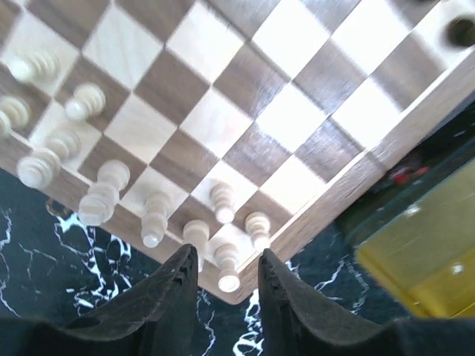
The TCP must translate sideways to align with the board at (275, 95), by 2.6 centimeters right.
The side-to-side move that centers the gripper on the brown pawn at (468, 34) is 11.8 centimeters right.
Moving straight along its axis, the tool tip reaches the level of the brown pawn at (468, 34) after 10.0 centimeters.
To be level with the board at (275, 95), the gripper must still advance 9.6 centimeters.
